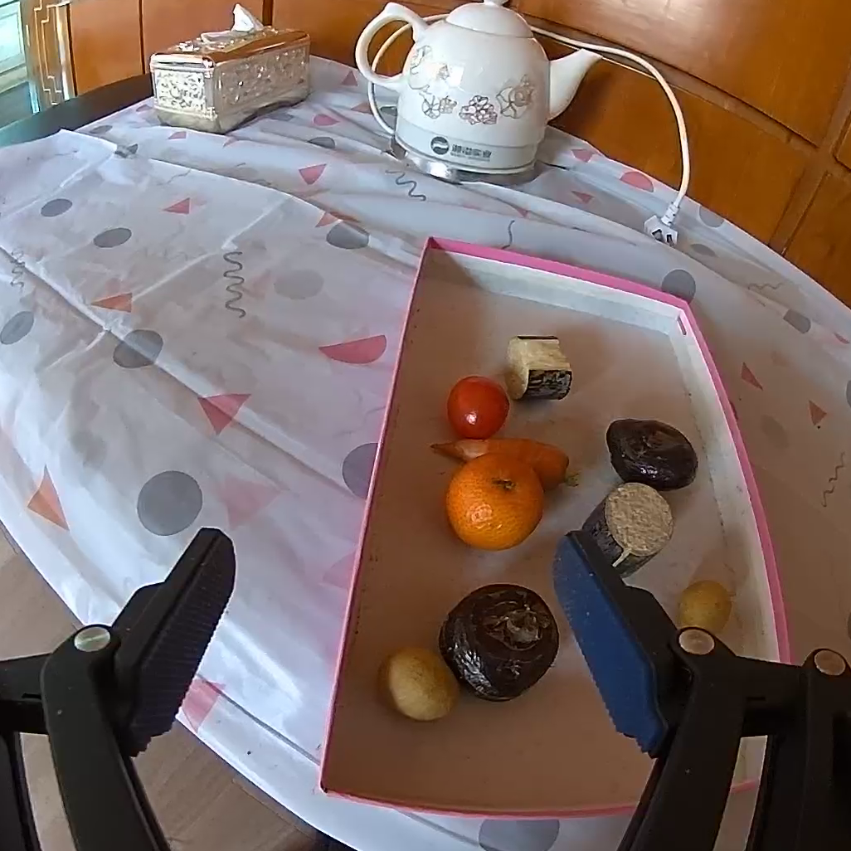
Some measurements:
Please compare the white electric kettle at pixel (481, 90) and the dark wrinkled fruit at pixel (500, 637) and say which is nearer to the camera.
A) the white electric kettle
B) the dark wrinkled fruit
B
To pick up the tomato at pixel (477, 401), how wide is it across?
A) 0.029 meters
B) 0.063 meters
A
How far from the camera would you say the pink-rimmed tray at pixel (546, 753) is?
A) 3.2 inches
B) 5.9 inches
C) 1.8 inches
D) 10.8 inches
B
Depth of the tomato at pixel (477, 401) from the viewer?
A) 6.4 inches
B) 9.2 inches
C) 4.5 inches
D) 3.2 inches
B
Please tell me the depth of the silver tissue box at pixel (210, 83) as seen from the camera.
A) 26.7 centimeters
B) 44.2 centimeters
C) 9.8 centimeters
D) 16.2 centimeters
B
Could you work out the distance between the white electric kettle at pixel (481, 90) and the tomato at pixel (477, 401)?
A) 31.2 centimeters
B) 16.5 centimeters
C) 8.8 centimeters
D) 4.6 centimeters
A
